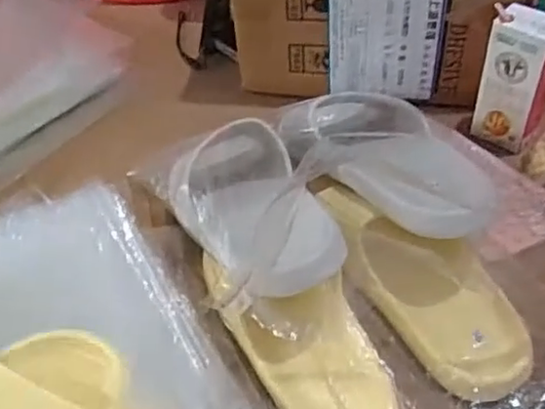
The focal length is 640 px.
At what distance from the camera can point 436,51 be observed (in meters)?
0.633

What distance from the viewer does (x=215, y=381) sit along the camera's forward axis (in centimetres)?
47.3

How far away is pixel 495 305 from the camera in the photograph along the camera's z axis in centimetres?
50.4

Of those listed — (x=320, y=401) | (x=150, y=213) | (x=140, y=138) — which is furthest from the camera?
(x=140, y=138)

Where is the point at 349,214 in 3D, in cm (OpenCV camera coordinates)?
(6.2, 0.8, 52.1)

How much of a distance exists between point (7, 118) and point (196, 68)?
8.70 inches

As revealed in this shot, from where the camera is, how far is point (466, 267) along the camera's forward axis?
0.521 meters

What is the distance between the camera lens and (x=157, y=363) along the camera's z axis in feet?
1.591

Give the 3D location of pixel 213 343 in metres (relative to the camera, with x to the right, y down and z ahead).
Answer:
(-0.045, 0.105, 0.489)

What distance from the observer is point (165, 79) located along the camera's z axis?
754 millimetres

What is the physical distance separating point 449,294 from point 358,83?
25.9cm

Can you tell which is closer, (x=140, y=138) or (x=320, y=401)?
(x=320, y=401)

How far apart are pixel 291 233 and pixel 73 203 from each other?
8.48 inches

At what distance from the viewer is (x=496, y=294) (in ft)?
1.675

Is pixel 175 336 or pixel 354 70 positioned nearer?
pixel 175 336

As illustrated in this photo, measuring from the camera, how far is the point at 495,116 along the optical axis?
61.6 centimetres

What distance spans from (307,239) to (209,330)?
10.8 centimetres

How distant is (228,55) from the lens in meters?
0.755

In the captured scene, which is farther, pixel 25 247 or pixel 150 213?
pixel 150 213

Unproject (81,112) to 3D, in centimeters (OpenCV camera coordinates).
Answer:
(-21.6, -10.3, 71.9)

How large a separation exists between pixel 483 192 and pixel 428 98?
0.213 metres

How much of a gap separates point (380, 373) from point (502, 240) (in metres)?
0.173

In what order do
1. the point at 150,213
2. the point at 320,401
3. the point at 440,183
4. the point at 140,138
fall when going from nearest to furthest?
the point at 320,401
the point at 440,183
the point at 150,213
the point at 140,138
